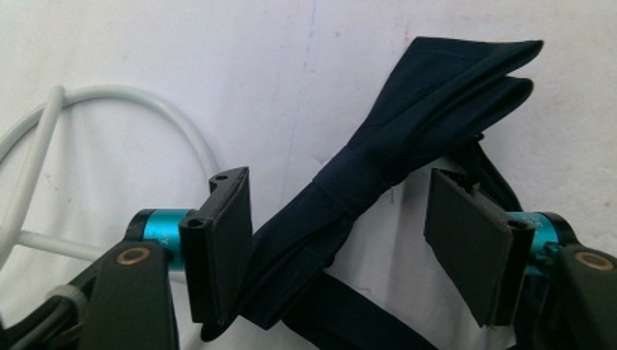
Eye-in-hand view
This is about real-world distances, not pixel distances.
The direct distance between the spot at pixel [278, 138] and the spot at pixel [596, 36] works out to 117 millimetres.
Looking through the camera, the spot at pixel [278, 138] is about 130 millimetres away.
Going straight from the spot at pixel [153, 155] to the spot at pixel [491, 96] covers 128 millimetres.
